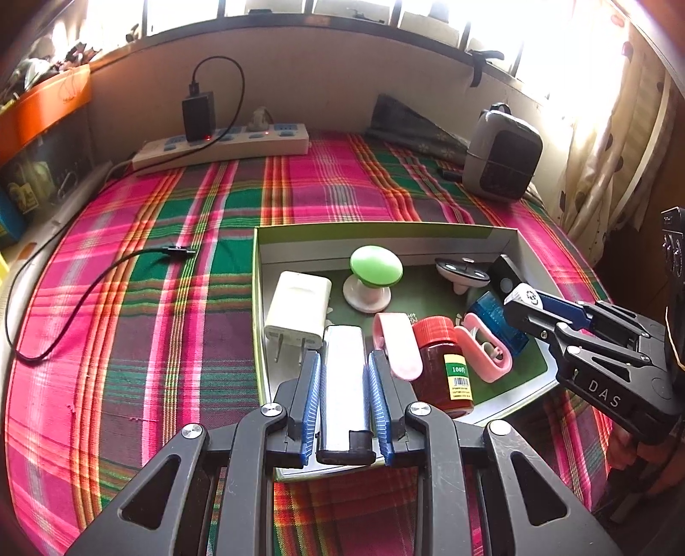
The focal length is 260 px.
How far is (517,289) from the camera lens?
0.155 m

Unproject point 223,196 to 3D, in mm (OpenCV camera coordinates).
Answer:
(-123, -98, 241)

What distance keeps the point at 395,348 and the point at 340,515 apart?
0.314ft

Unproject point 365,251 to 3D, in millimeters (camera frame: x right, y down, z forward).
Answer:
(15, -25, 168)

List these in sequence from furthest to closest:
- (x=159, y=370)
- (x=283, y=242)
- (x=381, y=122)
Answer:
(x=381, y=122)
(x=283, y=242)
(x=159, y=370)

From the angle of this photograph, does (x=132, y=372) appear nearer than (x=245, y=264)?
Yes

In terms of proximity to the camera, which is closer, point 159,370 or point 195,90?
point 159,370

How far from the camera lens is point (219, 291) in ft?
0.559

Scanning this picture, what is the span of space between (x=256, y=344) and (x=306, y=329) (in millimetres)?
32

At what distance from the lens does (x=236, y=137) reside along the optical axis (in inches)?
11.44

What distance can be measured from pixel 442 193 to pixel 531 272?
16.3 cm

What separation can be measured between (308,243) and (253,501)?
161mm

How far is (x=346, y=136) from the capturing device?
396mm

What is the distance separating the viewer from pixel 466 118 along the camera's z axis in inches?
15.64

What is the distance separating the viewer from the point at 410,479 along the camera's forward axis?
114mm

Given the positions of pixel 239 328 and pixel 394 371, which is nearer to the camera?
pixel 394 371

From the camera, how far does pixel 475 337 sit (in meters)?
0.161

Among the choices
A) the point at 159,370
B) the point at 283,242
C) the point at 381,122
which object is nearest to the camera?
the point at 159,370

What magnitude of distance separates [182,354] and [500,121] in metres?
0.411

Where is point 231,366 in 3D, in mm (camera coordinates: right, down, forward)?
(-65, 44, 140)

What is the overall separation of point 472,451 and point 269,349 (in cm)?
11.7

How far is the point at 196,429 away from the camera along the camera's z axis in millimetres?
63

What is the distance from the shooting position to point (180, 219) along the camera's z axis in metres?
0.213
